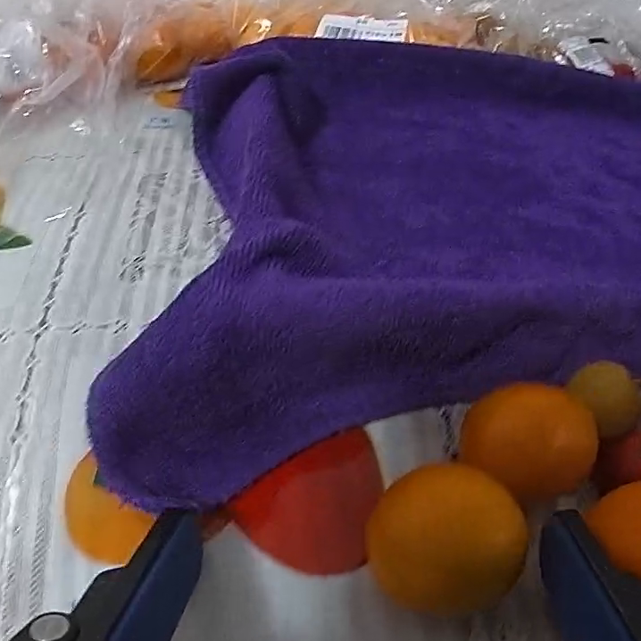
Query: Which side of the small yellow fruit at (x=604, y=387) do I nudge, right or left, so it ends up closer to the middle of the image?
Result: right
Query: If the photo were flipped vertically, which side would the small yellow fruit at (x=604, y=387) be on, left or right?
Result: right
